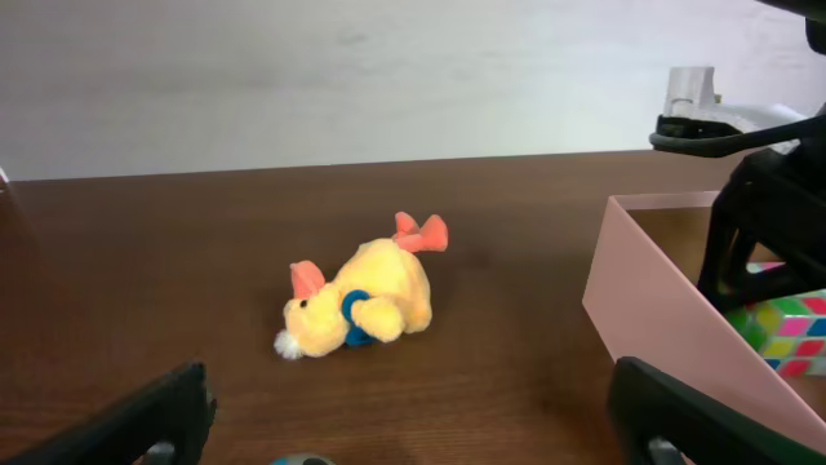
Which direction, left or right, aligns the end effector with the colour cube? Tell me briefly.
Right, as far as I can tell.
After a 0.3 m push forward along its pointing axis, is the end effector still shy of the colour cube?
no
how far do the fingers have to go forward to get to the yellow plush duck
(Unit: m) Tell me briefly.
Looks like 0.172 m.
